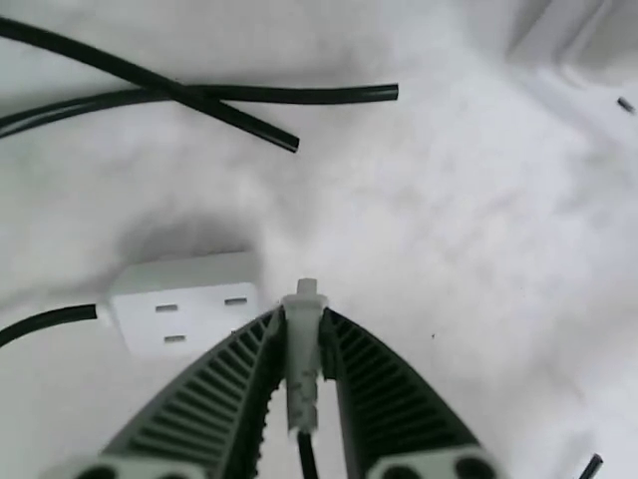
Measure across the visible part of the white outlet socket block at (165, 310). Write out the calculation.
True span ~ 5.0 cm
Opposite edges: (113, 317), (260, 298)
Apparent span = sqrt((260 - 113)**2 + (317 - 298)**2) = 148 px
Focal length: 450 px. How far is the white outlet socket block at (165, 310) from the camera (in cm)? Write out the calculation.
Distance = focal length * true span / apparent span = 450 * 5.0 / 148 = 15.2 cm
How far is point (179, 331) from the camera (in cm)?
15.3
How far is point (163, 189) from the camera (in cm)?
15.1
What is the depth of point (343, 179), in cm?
15.7
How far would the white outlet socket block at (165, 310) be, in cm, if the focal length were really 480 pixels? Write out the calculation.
Distance = focal length * true span / apparent span = 480 * 5.0 / 148 = 16.2 cm
